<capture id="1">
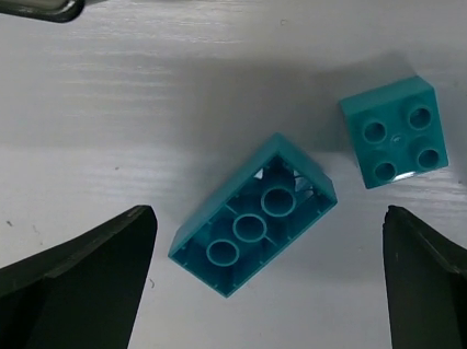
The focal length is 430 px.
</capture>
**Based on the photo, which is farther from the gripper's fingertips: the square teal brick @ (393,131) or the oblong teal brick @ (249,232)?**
square teal brick

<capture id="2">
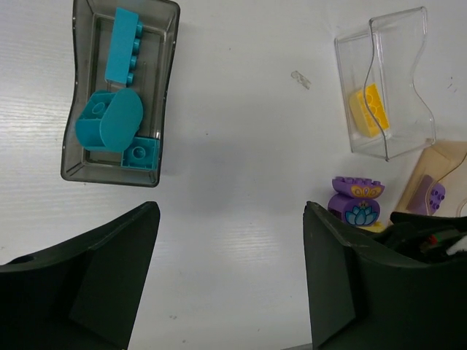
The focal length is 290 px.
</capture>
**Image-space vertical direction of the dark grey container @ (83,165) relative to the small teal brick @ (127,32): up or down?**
down

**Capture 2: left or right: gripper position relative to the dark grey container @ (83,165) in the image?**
right

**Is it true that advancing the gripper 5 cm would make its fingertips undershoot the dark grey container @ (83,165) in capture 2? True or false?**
True.

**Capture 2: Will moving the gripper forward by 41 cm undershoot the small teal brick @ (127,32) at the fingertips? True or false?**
False.

